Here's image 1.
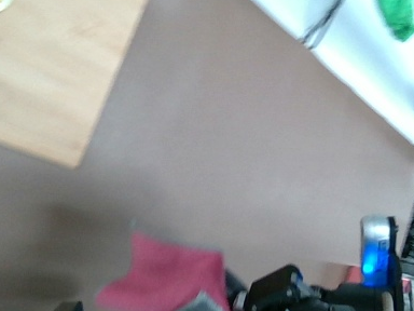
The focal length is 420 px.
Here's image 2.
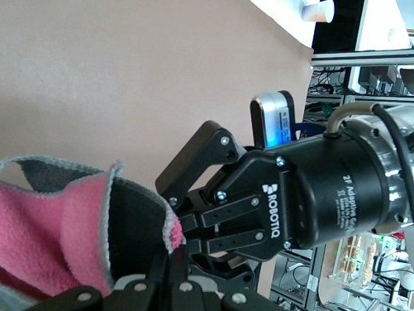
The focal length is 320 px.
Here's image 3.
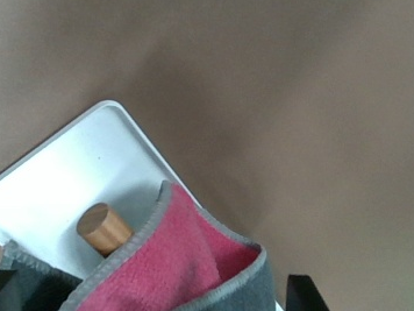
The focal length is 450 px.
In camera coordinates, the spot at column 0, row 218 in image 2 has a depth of 15 cm.
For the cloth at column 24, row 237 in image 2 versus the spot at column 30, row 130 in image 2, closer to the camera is the cloth at column 24, row 237 in image 2.
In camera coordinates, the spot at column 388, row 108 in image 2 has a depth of 26 cm.
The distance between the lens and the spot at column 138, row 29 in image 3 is 24 cm.
